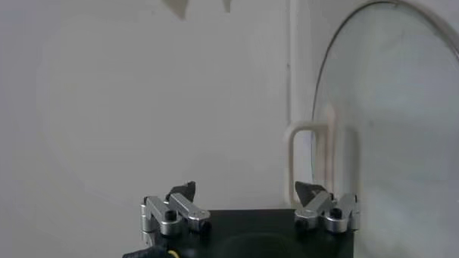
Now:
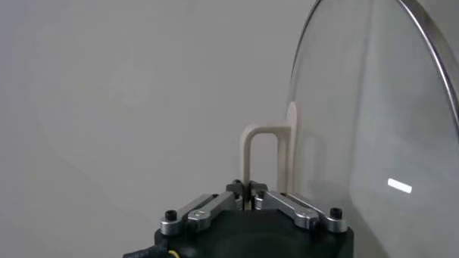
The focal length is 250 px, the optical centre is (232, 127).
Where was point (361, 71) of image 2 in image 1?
[288, 90]
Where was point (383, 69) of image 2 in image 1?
[298, 90]
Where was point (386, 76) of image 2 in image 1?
[299, 95]
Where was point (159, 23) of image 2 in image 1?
[108, 58]
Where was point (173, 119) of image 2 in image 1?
[128, 143]
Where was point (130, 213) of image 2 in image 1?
[92, 237]
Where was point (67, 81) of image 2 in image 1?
[22, 114]
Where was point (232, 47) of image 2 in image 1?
[176, 75]
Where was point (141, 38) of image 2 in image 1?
[92, 72]
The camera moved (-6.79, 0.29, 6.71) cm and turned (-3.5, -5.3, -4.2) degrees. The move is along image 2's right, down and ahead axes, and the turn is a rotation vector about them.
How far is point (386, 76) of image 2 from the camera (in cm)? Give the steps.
Same point in image 1: (299, 95)
Lens distortion: small
Corrected for the turn = (299, 95) rotated by (3.5, 5.3, 4.2) degrees = (328, 84)
Parallax in x = 328 - 386 = -58 px
Pixels from centre = 328 - 232 = 96 px
Depth = (focal length × move right - pixels from centre × move ahead) / parallax = (250 × (-6.79) - 96 × 6.71) / (-58) = (-1697.5 - 644.16) / (-58) = -2341.66 / (-58) = 40.4 cm
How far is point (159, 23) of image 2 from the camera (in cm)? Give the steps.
Same point in image 1: (108, 58)
Lens distortion: small
Corrected for the turn = (108, 58) rotated by (3.5, 5.3, 4.2) degrees = (139, 36)
Parallax in x = 139 - 159 = -20 px
Pixels from centre = 139 - 232 = -93 px
Depth = (focal length × move right - pixels from centre × move ahead) / parallax = (250 × (-6.79) - (-93) × 6.71) / (-20) = (-1697.5 - (-624.03)) / (-20) = -1073.47 / (-20) = 53.7 cm
